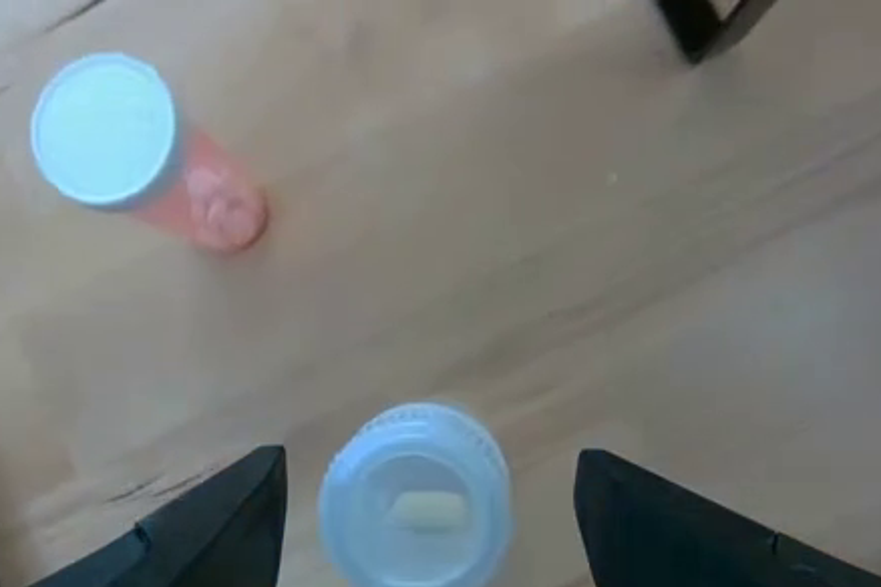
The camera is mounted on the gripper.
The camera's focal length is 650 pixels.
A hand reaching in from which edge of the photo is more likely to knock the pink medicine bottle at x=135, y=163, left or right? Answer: left
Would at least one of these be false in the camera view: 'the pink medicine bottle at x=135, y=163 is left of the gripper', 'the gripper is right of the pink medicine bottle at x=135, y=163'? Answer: no
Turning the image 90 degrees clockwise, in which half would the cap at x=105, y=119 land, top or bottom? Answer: top
